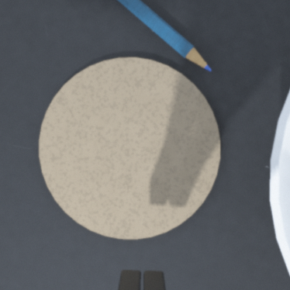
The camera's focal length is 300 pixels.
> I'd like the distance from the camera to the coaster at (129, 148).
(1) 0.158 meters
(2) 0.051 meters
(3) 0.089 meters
(1) 0.158 meters
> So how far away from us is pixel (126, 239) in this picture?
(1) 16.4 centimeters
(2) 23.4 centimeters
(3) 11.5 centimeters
(1) 16.4 centimeters
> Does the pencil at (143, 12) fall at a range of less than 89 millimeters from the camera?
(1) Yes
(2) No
(2) No
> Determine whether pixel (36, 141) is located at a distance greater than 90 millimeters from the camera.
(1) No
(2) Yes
(2) Yes
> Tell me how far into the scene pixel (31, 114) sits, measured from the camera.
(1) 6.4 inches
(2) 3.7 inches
(1) 6.4 inches
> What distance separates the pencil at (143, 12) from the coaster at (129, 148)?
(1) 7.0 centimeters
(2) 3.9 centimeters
(1) 7.0 centimeters
